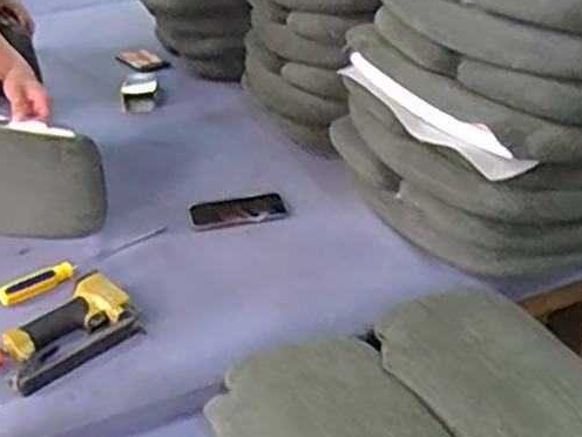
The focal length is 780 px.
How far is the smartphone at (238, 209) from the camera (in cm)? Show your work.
Edge pixels: (190, 218), (286, 205)
Actual span parallel to the image plane ≈ 16.0 cm
Span in pixels = √((286 - 190)² + (218 - 205)²) = 97 px
Distance from the camera = focal length · actual span / span in pixels = 780 · 16.0 / 97 = 128.7 cm
